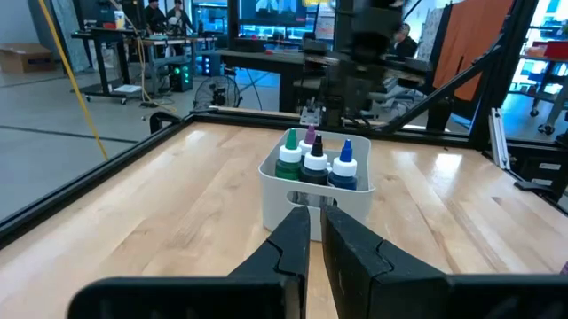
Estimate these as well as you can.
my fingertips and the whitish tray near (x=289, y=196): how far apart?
228 mm

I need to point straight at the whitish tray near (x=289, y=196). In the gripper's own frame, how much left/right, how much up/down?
left: 7 mm, then down: 96 mm

